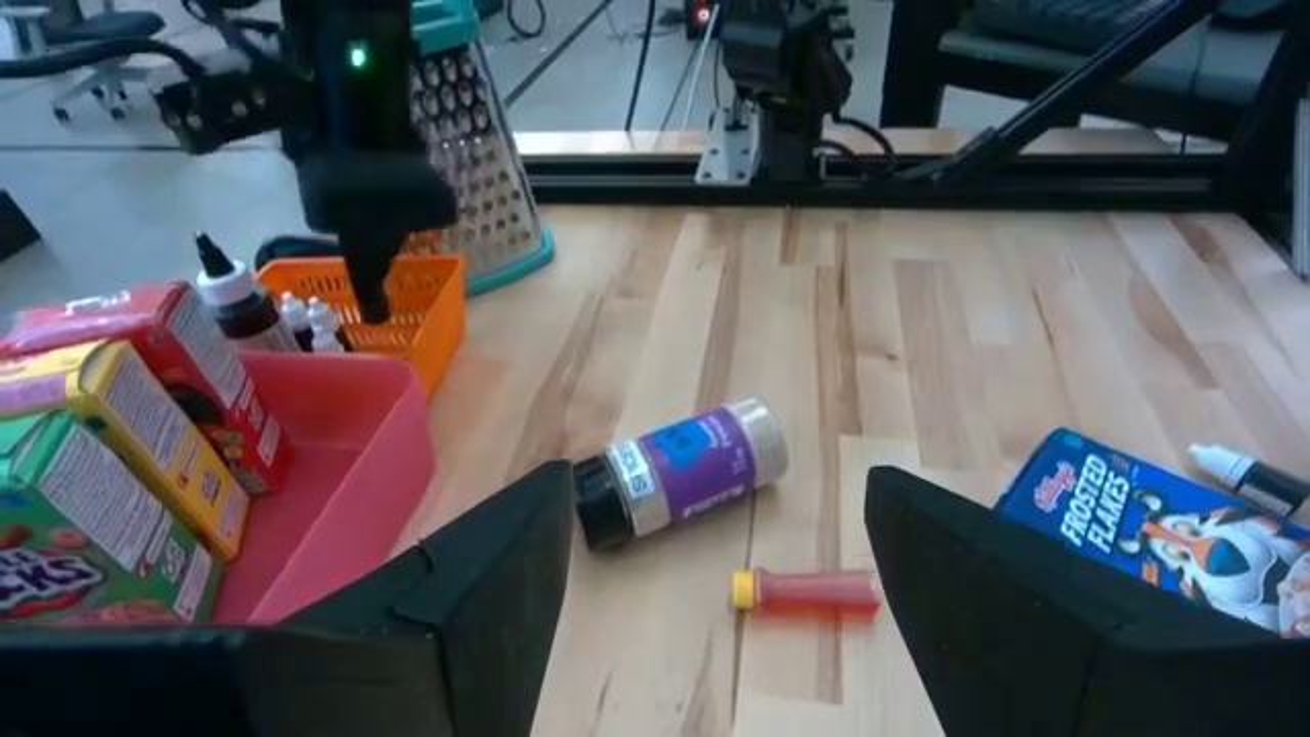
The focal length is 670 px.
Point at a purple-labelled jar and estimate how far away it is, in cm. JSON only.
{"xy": [680, 469], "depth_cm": 32.1}
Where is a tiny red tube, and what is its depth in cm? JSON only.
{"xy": [807, 594], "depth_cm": 29.7}
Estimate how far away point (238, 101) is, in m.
0.292
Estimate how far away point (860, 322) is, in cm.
46.3
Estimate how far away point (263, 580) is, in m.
0.339
